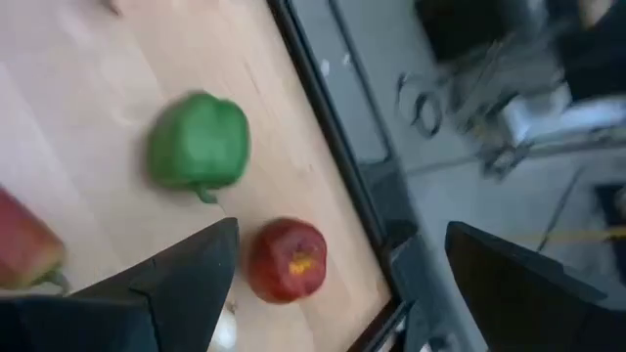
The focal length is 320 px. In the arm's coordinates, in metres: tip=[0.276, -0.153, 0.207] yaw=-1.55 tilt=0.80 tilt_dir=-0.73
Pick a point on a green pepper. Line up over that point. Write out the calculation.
Green pepper: at (199, 142)
Spot straight below the gripper: (186, 234)
Offset right in the picture ≈ -0.014 m (as if seen from straight overhead; perspective puts the point's pixel right of the landing spot)
Offset up in the picture ≈ 0.067 m
Picture right, in the arm's axes = (cos(yaw), sin(yaw)) = (cos(-1.55), sin(-1.55)) = (0.021, -1.000)
Picture up, in the arm's axes = (-sin(yaw), cos(yaw)) = (1.000, 0.021)
Move = offset right * picture right + offset up * picture up = -0.014 * (0.021, -1.000) + 0.067 * (1.000, 0.021) = (0.067, 0.015) m
Target = tip + move = (0.276, -0.153) + (0.067, 0.015) = (0.343, -0.138) m
Length of the move = sqrt(0.067^2 + 0.015^2) = 0.069 m
Lined up before moving (within 0.02 m)? 0.069 >= 0.02, so no
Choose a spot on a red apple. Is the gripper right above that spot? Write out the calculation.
Red apple: at (287, 259)
Spot straight below the gripper: (186, 234)
Offset right in the picture ≈ 0.064 m
Offset up in the picture ≈ -0.019 m
Picture right, in the arm's axes = (cos(yaw), sin(yaw)) = (cos(-1.55), sin(-1.55)) = (0.021, -1.000)
Picture up, in the arm's axes = (-sin(yaw), cos(yaw)) = (1.000, 0.021)
Move = offset right * picture right + offset up * picture up = 0.064 * (0.021, -1.000) + (-0.019) * (1.000, 0.021) = (-0.018, -0.064) m
Target = tip + move = (0.276, -0.153) + (-0.018, -0.064) = (0.258, -0.217) m
Length of the move = sqrt((-0.018)^2 + (-0.064)^2) = 0.066 m
Lined up (within 0.02 m)? 0.066 >= 0.02, so no
